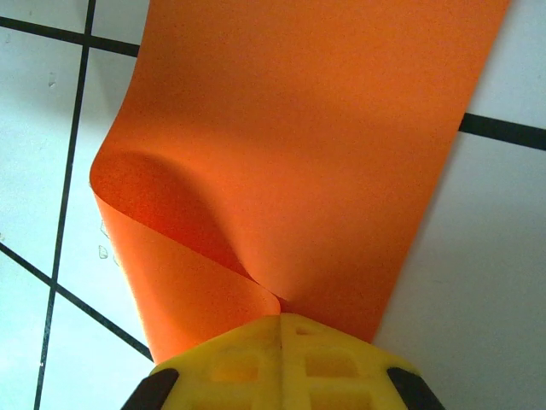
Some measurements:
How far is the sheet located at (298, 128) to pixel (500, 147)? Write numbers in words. Five centimetres.
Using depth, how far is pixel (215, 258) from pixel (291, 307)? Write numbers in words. Three centimetres.
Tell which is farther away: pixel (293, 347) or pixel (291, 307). Pixel (291, 307).
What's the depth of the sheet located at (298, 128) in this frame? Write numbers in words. Nine centimetres.
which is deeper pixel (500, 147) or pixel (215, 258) Pixel (215, 258).
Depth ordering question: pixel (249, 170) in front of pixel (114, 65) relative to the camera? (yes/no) Yes.
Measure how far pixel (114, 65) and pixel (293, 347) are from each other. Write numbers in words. Eleven centimetres.
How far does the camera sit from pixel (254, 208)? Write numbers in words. Ten centimetres.
